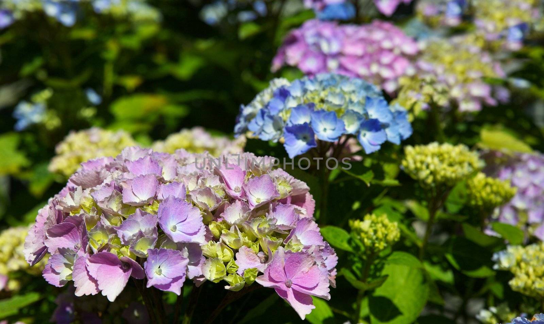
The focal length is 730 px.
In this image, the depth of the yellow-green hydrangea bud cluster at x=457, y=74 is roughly 73.8 cm.
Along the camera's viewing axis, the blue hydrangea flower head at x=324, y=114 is 53.9 cm out.
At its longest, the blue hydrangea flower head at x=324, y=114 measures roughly 12.9 cm.
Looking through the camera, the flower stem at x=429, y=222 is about 61.8 cm away.
